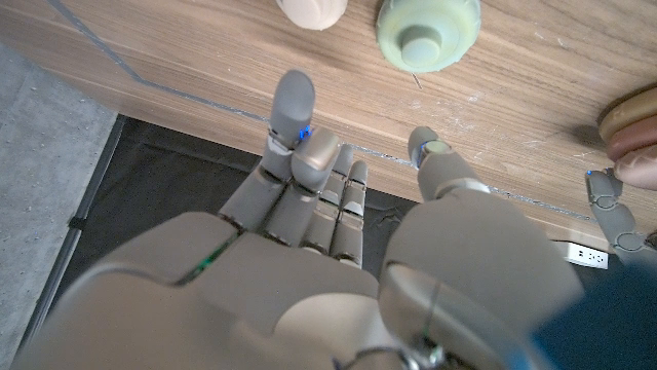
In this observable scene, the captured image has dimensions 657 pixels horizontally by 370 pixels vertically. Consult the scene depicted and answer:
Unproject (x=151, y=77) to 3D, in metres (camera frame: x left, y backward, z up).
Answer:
(0.268, -0.340, 0.158)

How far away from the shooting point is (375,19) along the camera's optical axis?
6.49 inches

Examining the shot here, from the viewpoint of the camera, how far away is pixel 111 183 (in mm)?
575

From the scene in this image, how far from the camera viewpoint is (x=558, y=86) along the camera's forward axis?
0.591 feet

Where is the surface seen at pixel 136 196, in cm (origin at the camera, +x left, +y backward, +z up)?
(49.3, -57.6, -0.8)

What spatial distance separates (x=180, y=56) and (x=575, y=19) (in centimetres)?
35.3

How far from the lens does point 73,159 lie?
520 millimetres

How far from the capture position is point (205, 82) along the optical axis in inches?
12.36

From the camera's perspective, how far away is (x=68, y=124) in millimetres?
490

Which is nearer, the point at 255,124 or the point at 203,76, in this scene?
the point at 203,76

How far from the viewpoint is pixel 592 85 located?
0.564 ft

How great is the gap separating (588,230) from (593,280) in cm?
34.8

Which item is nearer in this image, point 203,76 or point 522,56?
point 522,56

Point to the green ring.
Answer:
(428, 32)

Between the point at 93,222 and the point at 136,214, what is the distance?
3.82 inches

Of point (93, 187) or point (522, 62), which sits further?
point (93, 187)

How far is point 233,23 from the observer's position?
0.202 meters
